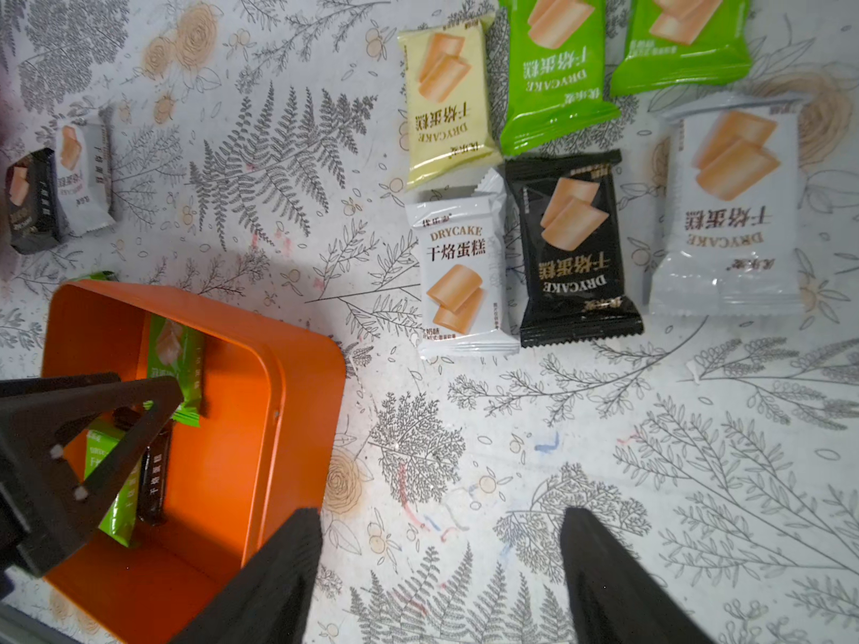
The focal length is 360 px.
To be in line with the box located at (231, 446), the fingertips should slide 0.15 metres to the left.
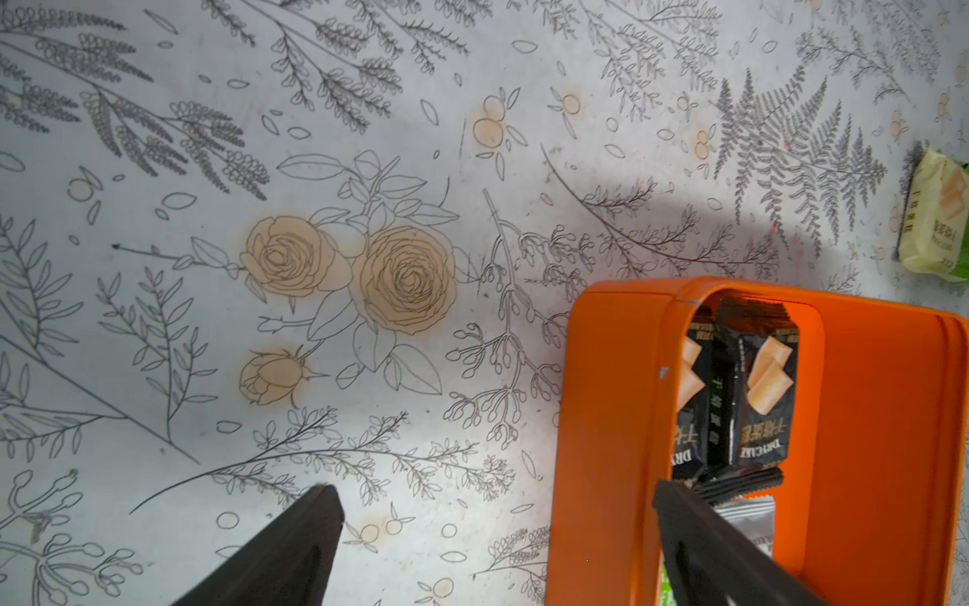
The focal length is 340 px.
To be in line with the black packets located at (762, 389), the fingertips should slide 0.12 metres to the right.
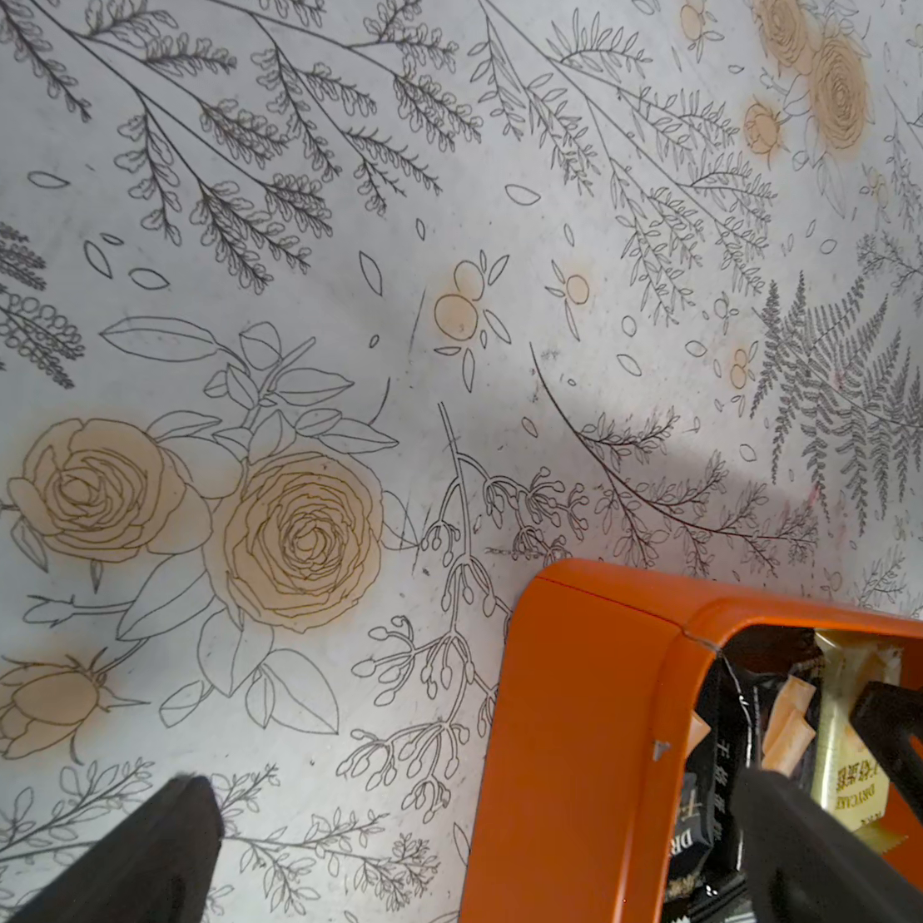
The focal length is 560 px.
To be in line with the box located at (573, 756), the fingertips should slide 0.03 metres to the right.
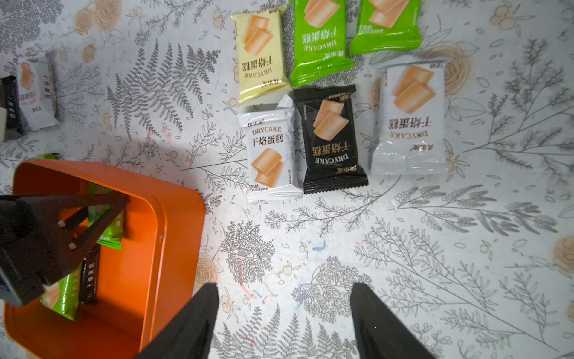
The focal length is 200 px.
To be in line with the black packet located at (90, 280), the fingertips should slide 0.24 metres to the left.
